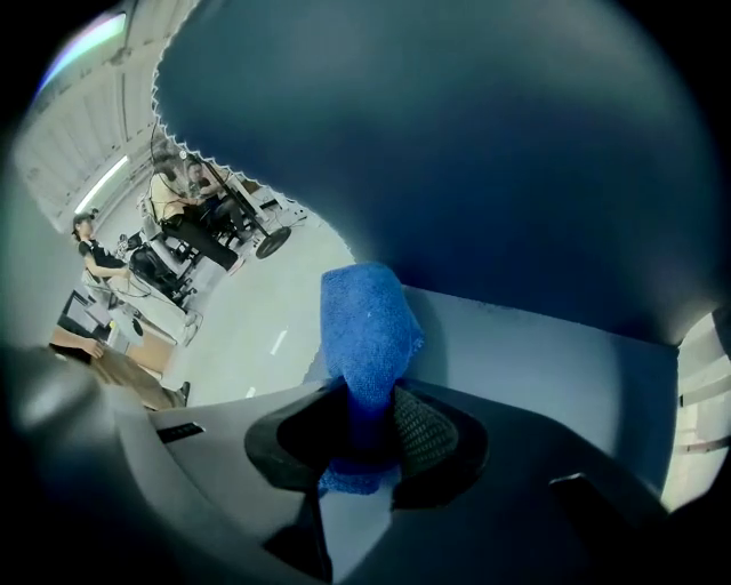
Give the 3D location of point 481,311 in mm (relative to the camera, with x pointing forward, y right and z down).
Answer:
(125, 91, 14)

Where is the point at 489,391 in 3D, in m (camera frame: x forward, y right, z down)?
(0.094, 0.083, 0.067)

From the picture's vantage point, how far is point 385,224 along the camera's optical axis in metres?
0.11

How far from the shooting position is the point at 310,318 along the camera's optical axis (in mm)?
789

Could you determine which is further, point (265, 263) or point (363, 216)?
point (265, 263)

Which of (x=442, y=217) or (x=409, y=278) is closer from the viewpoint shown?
(x=442, y=217)

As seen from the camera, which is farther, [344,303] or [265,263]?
[265,263]

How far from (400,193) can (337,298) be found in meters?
0.08

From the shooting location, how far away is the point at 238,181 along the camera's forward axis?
162.5cm

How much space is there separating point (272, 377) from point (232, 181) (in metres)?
2.31

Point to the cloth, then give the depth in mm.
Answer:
[363, 320], 104 mm

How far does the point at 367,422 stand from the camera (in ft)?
0.29

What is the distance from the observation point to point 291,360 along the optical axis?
0.70 metres

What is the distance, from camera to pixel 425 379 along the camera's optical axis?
116 millimetres

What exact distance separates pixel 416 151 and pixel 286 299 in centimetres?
101.1

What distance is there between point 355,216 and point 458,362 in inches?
5.06

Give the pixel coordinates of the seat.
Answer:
(537, 376)

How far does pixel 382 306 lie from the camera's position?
10.5 cm

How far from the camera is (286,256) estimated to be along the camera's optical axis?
1222 millimetres
